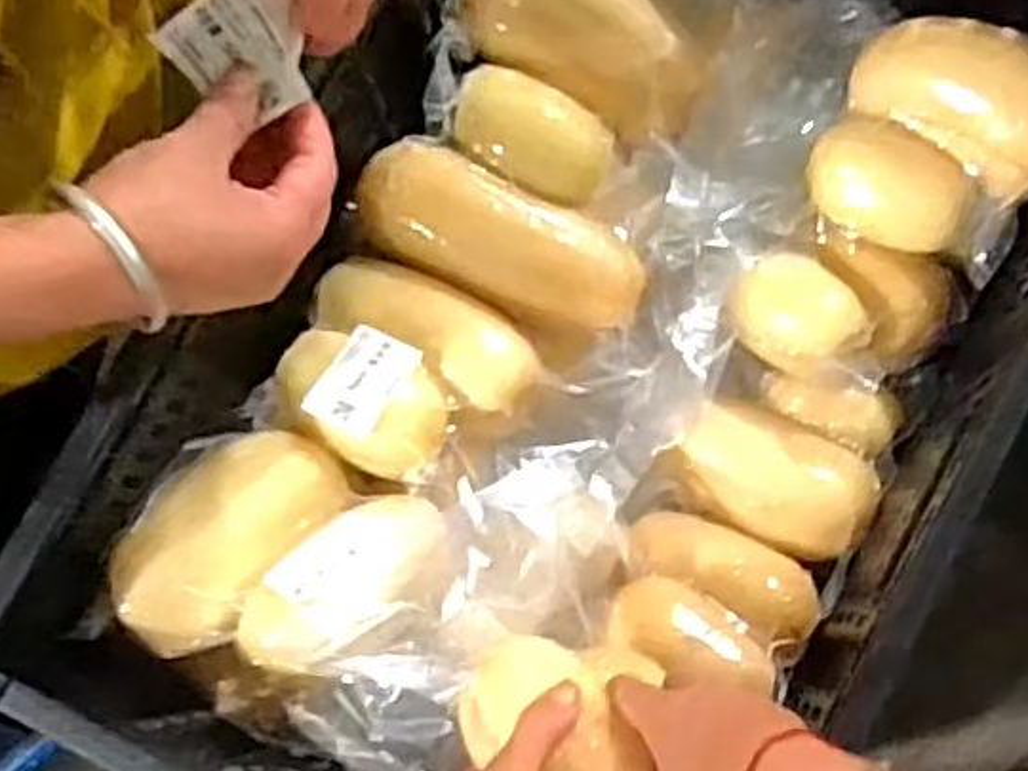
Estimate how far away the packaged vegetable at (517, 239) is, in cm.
62.7
